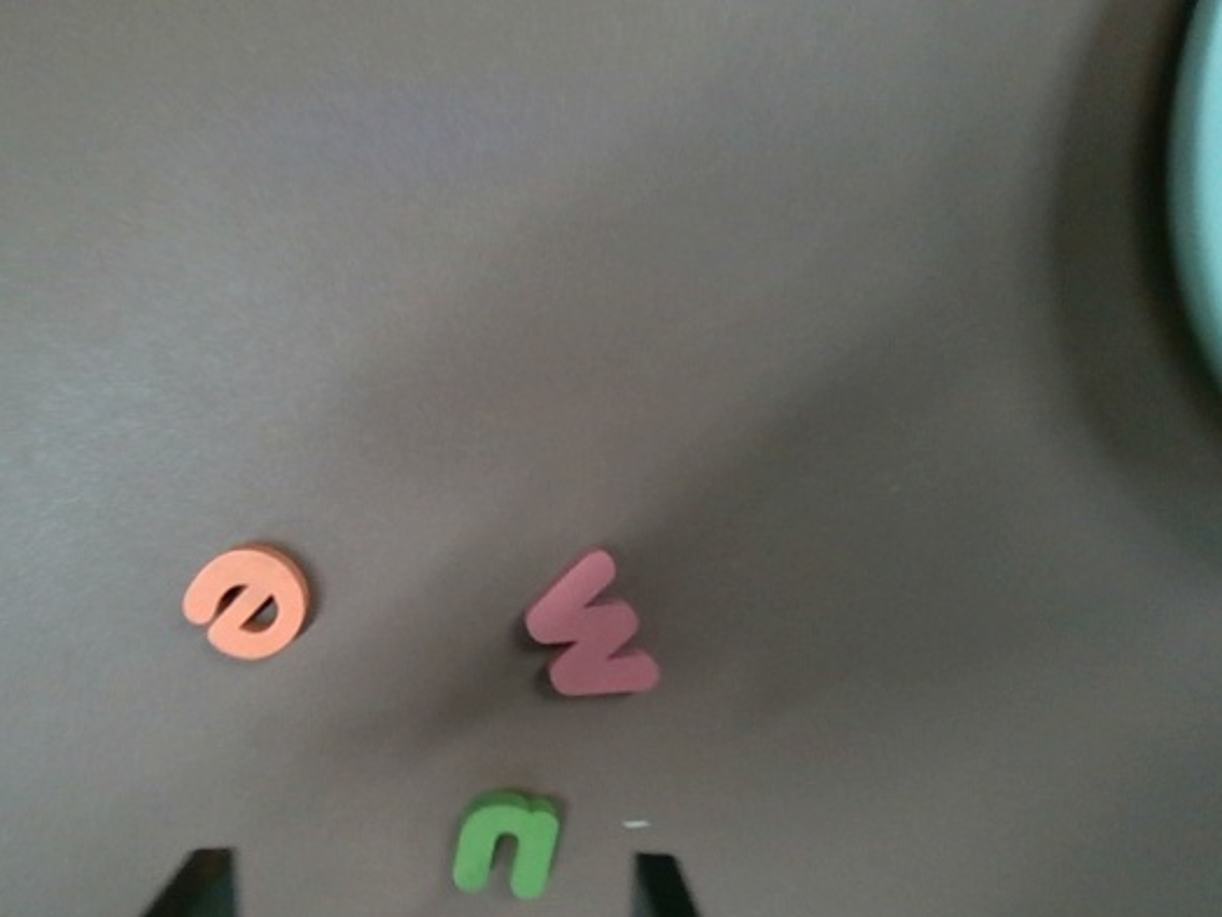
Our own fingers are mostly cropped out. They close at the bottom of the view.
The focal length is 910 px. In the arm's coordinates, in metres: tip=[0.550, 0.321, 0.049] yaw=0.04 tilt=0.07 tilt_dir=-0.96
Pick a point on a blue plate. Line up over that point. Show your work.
Blue plate: at (1206, 122)
Where the gripper would land: (444, 763)
Error right in the picture ≈ 0.161 m
Error up in the picture ≈ 0.142 m
Picture right, in the arm's axes = (cos(yaw), sin(yaw)) = (cos(0.04), sin(0.04)) = (0.999, 0.040)
Picture up, in the arm's axes = (-sin(yaw), cos(yaw)) = (-0.040, 0.999)
Move = error right · picture right + error up · picture up = 0.161 · (0.999, 0.040) + 0.142 · (-0.040, 0.999) = (0.155, 0.148) m
Target = tip + move = (0.550, 0.321) + (0.155, 0.148) = (0.705, 0.469) m
Length of the move = √(0.155² + 0.148²) = 0.214 m
Lined up to begin with (within 0.02 m)? 0.214 ≥ 0.02, so no
